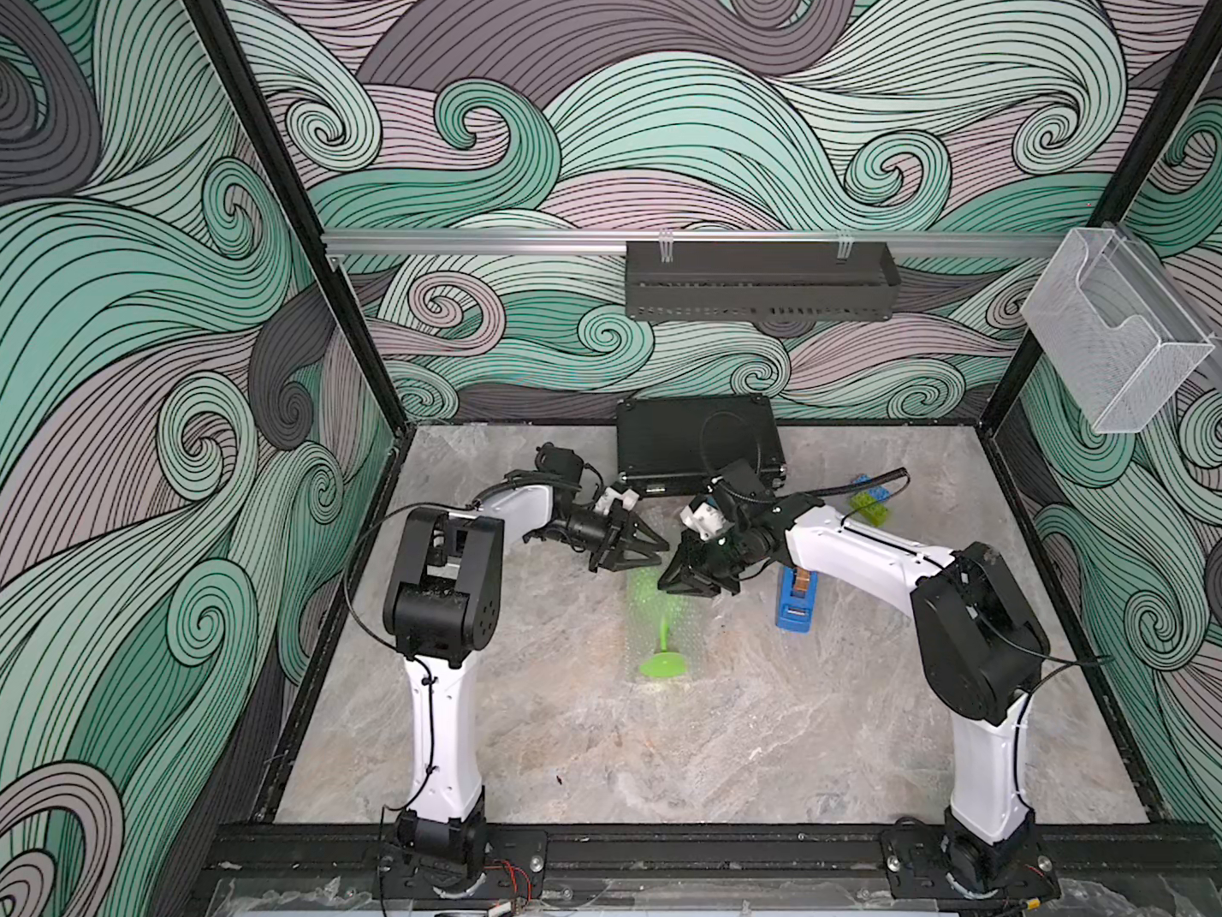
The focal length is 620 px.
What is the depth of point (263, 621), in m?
0.870
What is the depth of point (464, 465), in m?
1.177
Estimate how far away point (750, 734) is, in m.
0.855
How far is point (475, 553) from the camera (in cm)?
58.6
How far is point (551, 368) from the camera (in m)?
1.195
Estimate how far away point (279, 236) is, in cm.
91.2
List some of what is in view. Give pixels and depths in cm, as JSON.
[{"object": "black case", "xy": [702, 441], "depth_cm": 79.8}]
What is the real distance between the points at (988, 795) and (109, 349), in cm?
98.0
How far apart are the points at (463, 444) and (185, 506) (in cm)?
51.8
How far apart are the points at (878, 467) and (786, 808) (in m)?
0.634
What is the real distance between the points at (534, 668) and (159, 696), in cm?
43.5
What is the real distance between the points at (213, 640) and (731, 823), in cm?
69.0
